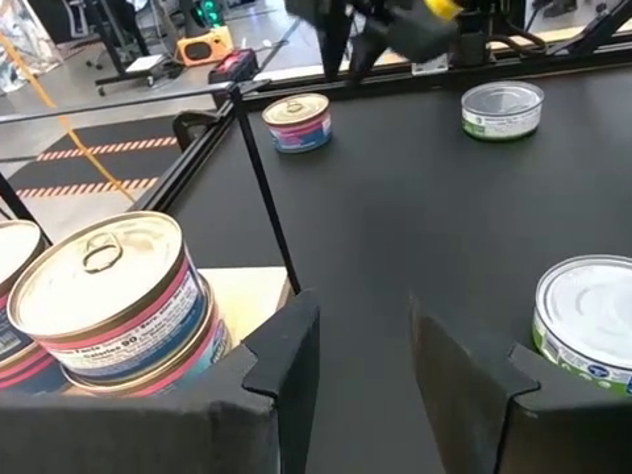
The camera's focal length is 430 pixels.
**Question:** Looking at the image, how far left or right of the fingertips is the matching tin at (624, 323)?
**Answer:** 15.9 cm to the right.

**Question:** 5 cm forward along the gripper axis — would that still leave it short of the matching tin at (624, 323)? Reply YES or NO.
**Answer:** YES.

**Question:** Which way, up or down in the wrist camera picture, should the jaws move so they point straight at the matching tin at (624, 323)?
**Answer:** Down.

